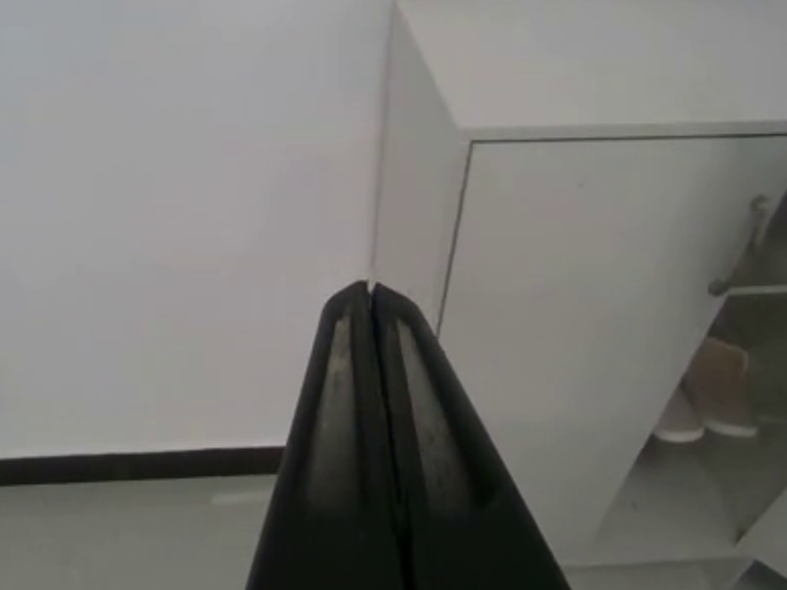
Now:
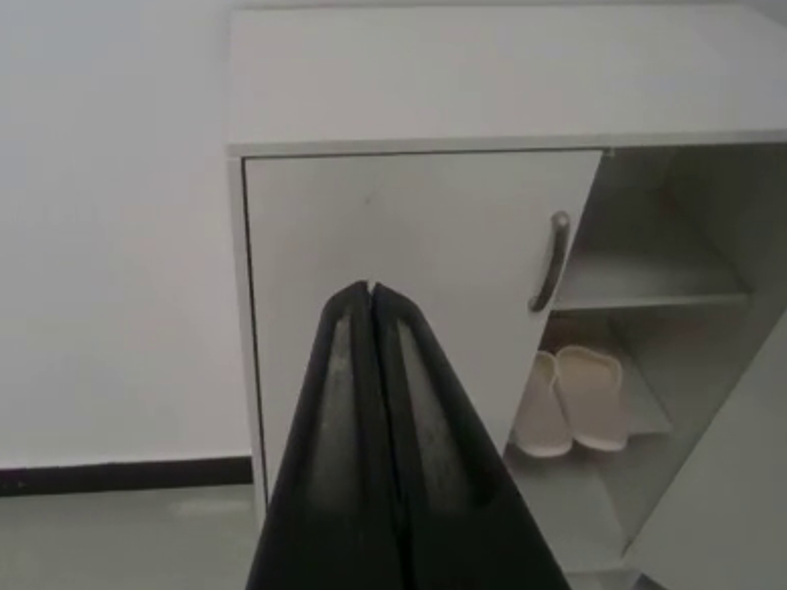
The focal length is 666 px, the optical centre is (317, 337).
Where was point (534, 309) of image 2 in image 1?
[715, 292]
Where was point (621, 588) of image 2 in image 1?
[728, 577]
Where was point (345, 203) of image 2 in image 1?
[560, 187]
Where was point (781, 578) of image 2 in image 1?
out of view
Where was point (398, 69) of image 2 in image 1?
[591, 55]
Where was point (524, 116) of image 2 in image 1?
[735, 101]
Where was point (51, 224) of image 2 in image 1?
[186, 211]
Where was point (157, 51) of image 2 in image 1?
[311, 39]
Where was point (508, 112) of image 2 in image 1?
[718, 97]
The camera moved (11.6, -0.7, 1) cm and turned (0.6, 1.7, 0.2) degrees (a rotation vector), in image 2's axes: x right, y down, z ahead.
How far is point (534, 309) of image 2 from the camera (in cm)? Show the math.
In image 1: (715, 292)
Lens distortion: small
Without the rotation = (715, 292) rotated by (-0.6, -1.7, -0.2) degrees = (688, 298)
Shift in x = 688 - 534 = 154 px
Pixels from centre = 688 - 317 = 371 px
Depth = (focal length * move right - pixels from centre * move ahead) / shift = (666 * 11.6 - 371 * 1) / 154 = (7725.6 - 371) / 154 = 7354.6 / 154 = 47.8 cm
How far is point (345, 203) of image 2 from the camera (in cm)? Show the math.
In image 1: (560, 187)
Lens distortion: small
Without the rotation = (560, 187) rotated by (-0.6, -1.7, -0.2) degrees = (537, 195)
Shift in x = 537 - 345 = 192 px
Pixels from centre = 537 - 317 = 220 px
Depth = (focal length * move right - pixels from centre * move ahead) / shift = (666 * 11.6 - 220 * 1) / 192 = (7725.6 - 220) / 192 = 7505.6 / 192 = 39.1 cm
